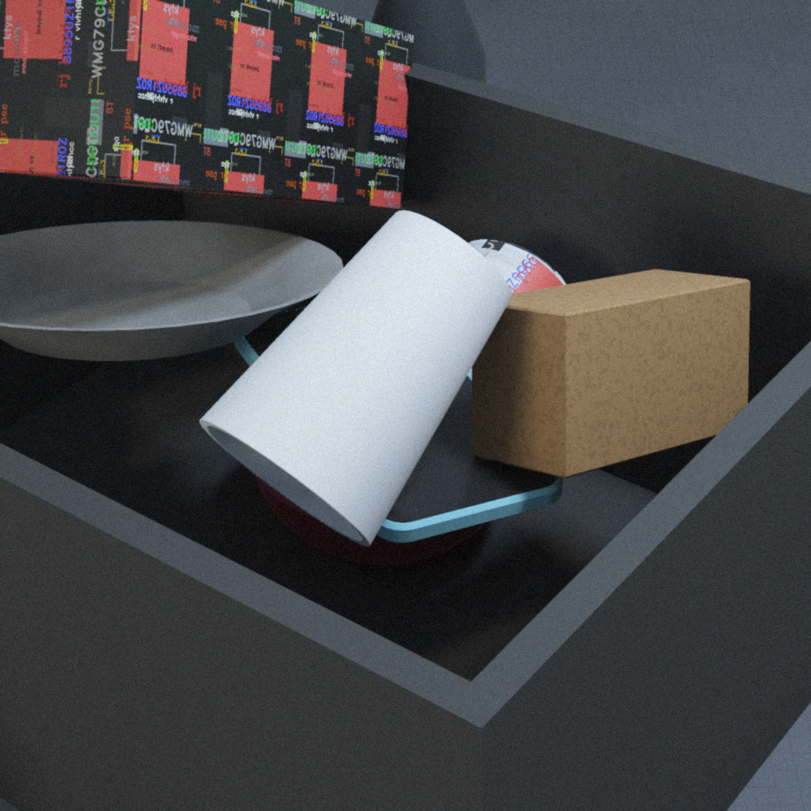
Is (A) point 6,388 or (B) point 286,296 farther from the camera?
(A) point 6,388

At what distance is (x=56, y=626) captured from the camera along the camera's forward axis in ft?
1.79

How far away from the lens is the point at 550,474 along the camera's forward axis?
60.1 centimetres

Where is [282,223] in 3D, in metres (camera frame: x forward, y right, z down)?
(0.834, -0.059, -0.087)

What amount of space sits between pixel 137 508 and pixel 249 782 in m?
0.27

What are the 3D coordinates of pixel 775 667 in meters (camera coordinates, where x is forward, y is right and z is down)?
(0.613, 0.131, 0.092)

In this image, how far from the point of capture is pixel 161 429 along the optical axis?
0.82 metres

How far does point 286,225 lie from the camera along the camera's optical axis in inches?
32.77

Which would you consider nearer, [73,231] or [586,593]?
[586,593]

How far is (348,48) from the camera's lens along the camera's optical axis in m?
0.69

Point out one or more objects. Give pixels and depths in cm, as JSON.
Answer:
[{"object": "cup", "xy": [364, 375], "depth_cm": 53.8}, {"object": "box", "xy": [611, 371], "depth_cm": 58.4}]

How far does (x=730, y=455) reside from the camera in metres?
0.52

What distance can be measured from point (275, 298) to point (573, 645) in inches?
10.24

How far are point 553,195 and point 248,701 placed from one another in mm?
301

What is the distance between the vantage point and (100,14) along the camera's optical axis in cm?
58.3

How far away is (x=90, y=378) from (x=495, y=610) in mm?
260

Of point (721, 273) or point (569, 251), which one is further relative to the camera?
point (569, 251)

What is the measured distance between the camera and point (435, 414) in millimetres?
556
